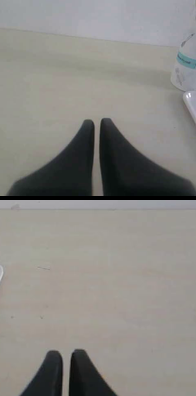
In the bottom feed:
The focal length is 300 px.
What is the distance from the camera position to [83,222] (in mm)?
606

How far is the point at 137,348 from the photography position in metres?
0.345

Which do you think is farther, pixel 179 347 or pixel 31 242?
pixel 31 242

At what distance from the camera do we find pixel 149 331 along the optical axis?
0.365 meters

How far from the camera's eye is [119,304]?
403 mm

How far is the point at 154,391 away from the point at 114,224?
0.380 metres

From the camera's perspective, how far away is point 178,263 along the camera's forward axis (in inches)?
19.06

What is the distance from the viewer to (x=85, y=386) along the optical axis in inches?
3.48

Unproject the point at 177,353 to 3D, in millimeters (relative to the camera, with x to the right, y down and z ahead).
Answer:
(85, 61, 340)

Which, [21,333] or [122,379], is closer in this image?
[122,379]

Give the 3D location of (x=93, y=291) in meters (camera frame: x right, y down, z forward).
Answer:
(-0.007, -0.010, 0.426)

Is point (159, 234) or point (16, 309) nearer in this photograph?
point (16, 309)

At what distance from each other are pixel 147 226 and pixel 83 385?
1.757 ft

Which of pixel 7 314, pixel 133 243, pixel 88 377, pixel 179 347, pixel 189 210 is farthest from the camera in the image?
pixel 189 210

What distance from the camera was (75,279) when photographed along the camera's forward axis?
0.449m

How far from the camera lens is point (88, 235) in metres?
0.559

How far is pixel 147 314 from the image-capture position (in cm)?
38.8

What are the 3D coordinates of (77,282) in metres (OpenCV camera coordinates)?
(-0.030, -0.023, 0.443)

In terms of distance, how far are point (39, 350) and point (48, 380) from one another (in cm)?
25.6

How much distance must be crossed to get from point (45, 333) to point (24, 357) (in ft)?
0.138

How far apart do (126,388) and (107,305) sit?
12.9cm

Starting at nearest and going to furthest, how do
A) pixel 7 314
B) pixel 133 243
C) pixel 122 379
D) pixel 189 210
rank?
pixel 122 379 < pixel 7 314 < pixel 133 243 < pixel 189 210

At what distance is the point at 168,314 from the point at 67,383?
29.5cm
